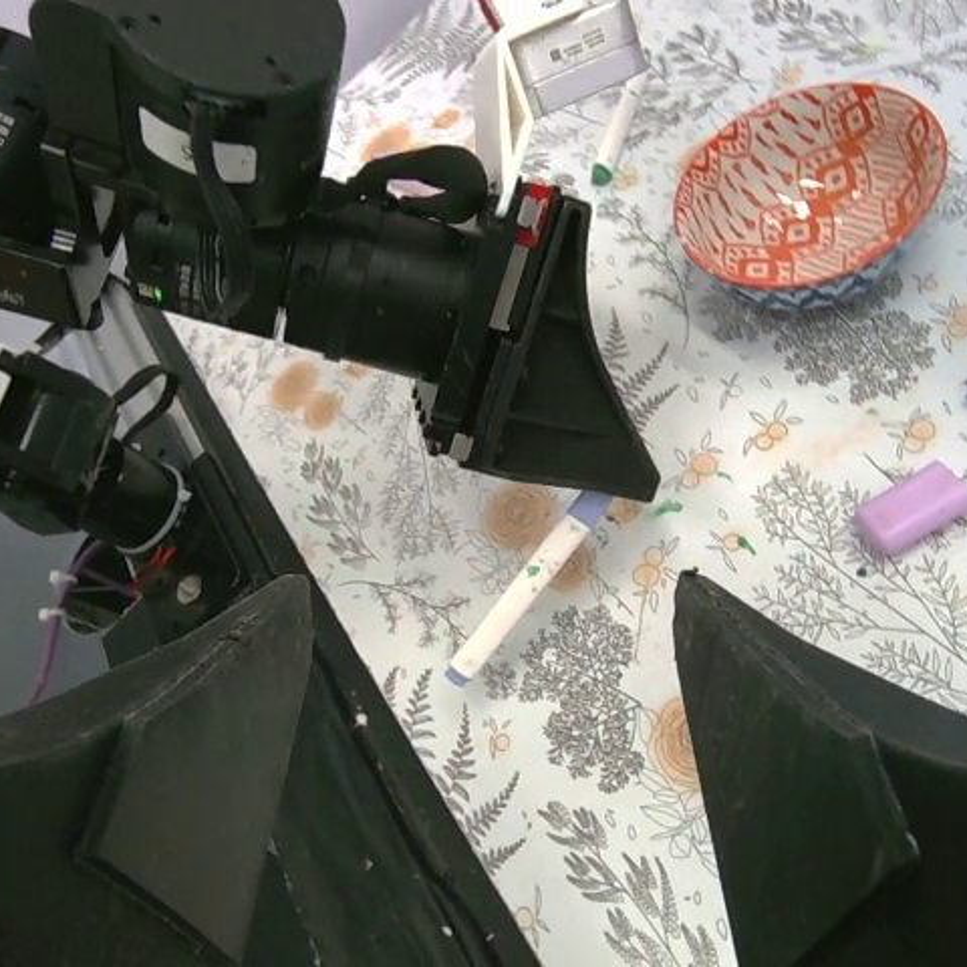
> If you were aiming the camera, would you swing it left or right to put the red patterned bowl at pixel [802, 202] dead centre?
right
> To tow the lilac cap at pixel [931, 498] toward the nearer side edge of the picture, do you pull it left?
no
